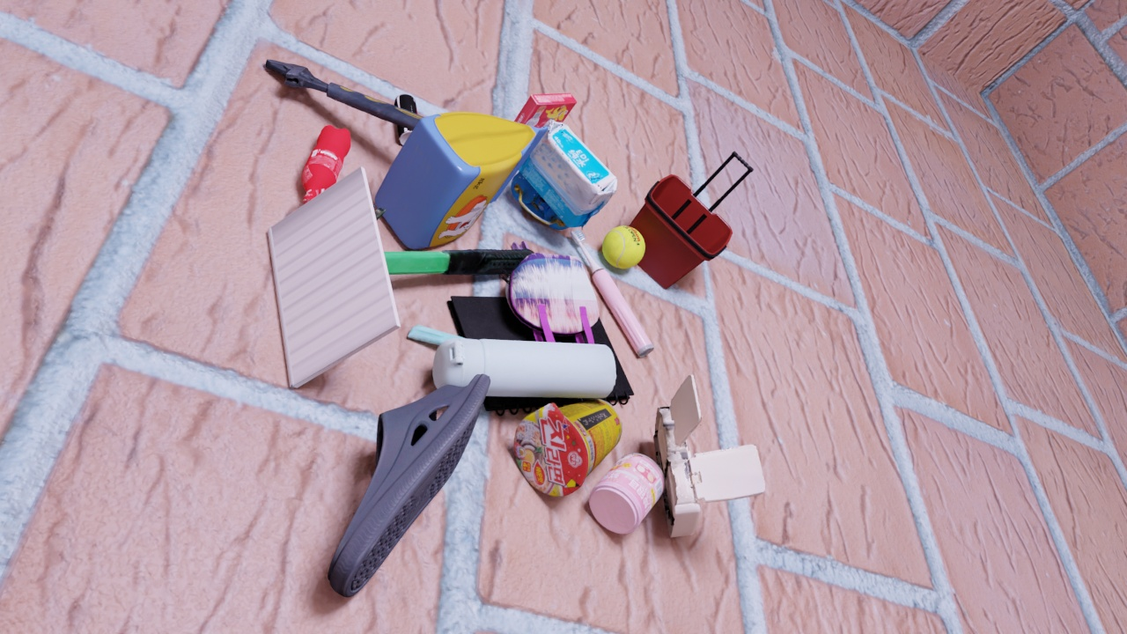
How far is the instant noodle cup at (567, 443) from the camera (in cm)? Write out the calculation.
Endpoints: (513, 439), (620, 439)
Physical span ≈ 12.5 cm
Apparent span = 620 − 513 = 107 px
Focal length ≈ 810 px
Distance = focal length × physical span ÷ apparent span = 810 × 12.5 ÷ 107 = 94.6 cm
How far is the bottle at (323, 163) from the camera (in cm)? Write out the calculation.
Endpoints: (336, 127), (305, 203)
Physical span ≈ 10.3 cm
Apparent span = √((336 − 305)² + (203 − 127)²) = 82 px
Distance = focal length × physical span ÷ apparent span = 810 × 10.3 ÷ 82 = 101.7 cm
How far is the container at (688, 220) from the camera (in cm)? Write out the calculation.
Endpoints: (644, 240), (752, 168)
Physical span ≈ 20.2 cm
Apparent span = √((752 − 644)² + (240 − 168)²) = 130 px
Distance = focal length × physical span ÷ apparent span = 810 × 20.2 ÷ 130 = 125.9 cm
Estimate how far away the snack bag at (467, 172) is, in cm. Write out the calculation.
Endpoints: (495, 116), (404, 247)
Physical span ≈ 21.1 cm
Apparent span = √((495 − 404)² + (247 − 116)²) = 160 px
Distance = focal length × physical span ÷ apparent span = 810 × 21.1 ÷ 160 = 106.8 cm
